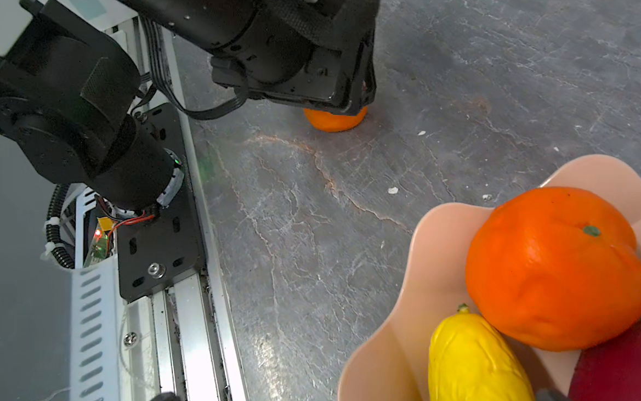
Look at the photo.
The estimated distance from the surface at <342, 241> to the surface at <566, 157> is 0.19 m.
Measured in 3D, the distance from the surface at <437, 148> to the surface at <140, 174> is 0.25 m.
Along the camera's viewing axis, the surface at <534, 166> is 0.27 m out.
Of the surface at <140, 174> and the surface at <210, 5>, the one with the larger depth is the surface at <140, 174>.
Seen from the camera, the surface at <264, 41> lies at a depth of 0.21 m.
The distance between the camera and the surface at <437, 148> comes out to 0.31 m.
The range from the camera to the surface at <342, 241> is 0.29 m.
